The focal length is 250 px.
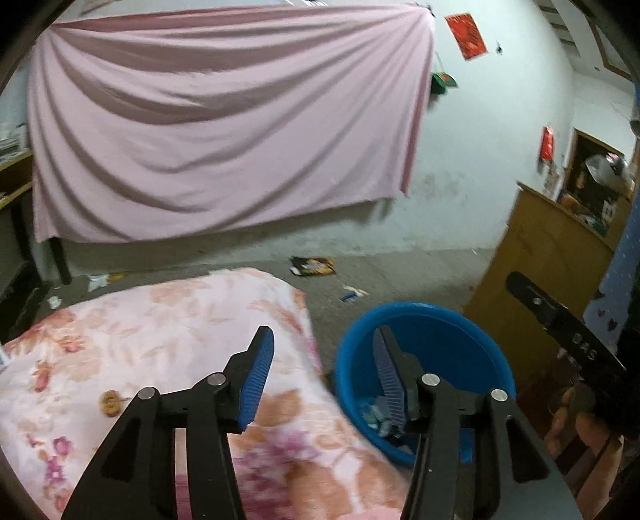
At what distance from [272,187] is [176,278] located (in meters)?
0.622

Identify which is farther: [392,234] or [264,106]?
[392,234]

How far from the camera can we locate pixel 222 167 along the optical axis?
83.9cm

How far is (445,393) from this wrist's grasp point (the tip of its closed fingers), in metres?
0.077

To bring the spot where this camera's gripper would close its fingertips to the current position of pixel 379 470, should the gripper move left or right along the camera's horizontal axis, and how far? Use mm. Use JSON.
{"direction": "right", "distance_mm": 47}

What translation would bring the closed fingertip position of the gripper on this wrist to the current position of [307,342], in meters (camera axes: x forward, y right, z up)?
(0.189, -0.018, -0.064)

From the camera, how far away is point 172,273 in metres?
1.031

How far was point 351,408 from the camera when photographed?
230 mm

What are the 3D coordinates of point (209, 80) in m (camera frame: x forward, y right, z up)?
(0.631, -0.406, 0.691)

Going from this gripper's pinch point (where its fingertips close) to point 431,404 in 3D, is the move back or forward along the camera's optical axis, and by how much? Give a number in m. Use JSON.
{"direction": "back", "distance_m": 0.066}

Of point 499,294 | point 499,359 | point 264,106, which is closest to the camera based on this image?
point 499,359

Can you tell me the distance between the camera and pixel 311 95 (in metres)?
0.809

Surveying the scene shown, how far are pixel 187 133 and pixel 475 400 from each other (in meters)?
1.019

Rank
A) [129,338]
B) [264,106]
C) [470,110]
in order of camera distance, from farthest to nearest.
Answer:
[470,110] > [264,106] > [129,338]

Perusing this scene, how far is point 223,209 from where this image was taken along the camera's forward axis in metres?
0.906

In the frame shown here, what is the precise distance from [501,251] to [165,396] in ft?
2.942

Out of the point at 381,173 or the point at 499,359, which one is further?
the point at 381,173

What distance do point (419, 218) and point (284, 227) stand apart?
84.4 cm

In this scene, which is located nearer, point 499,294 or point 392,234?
point 499,294

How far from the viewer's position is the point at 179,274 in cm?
104.4

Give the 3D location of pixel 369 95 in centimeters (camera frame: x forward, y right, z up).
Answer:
(85.3, 20.9, 74.9)

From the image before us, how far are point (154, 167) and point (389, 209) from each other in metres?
1.185

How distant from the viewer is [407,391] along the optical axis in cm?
7.0

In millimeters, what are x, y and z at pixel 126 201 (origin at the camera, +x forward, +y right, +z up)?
(708, -754, 261)

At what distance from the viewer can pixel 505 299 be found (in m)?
0.648

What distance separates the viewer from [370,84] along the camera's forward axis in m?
0.828

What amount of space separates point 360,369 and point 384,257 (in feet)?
3.778
